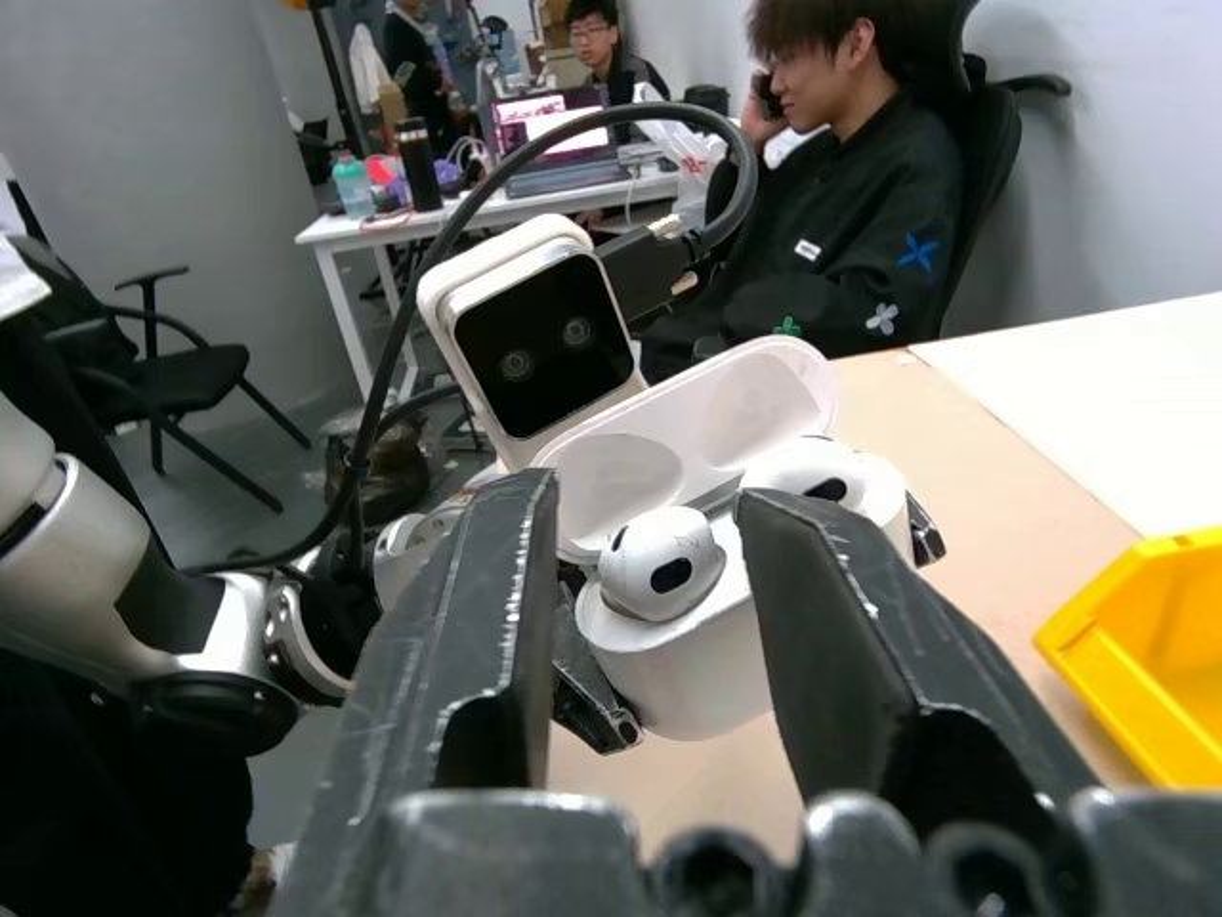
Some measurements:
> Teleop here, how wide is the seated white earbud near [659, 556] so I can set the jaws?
2.2 centimetres
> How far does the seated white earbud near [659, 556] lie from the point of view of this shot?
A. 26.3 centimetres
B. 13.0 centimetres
B. 13.0 centimetres
